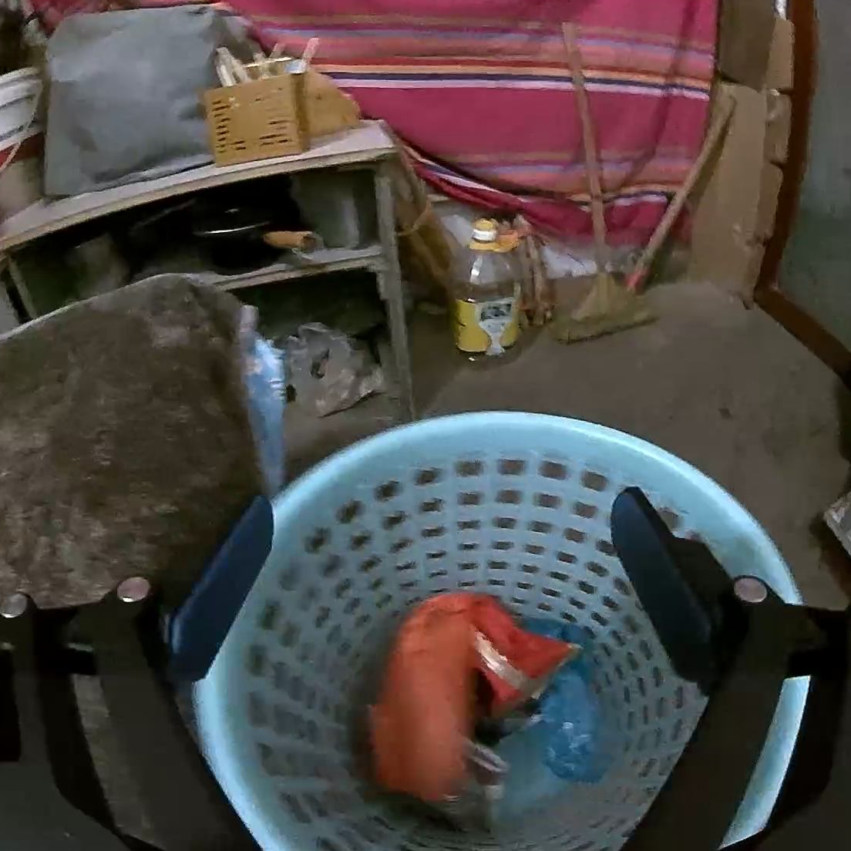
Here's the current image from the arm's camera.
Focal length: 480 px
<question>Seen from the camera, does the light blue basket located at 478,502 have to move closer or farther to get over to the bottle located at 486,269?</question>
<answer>farther</answer>
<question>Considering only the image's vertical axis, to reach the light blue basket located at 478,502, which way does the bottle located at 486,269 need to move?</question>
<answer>down</answer>
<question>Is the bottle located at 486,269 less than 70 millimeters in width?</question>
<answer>no</answer>
